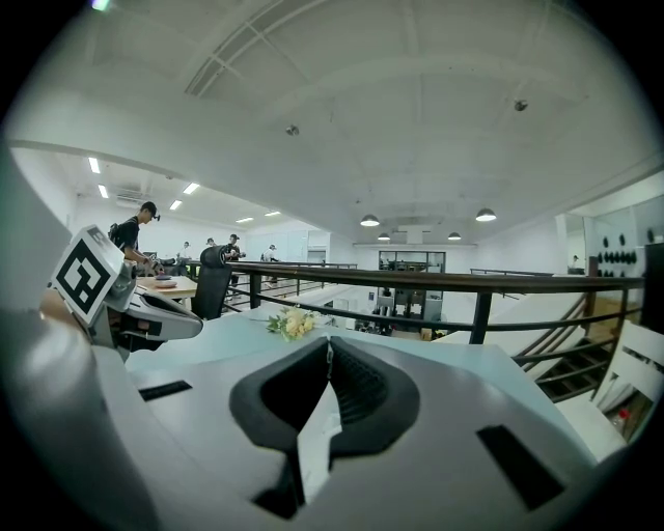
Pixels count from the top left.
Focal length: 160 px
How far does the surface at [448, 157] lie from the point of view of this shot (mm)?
2533 mm

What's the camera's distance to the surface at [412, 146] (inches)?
99.6 in

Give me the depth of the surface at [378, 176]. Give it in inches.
142.1 in

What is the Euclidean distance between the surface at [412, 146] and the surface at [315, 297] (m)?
4.203 m

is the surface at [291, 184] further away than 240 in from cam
no

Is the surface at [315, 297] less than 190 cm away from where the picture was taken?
no

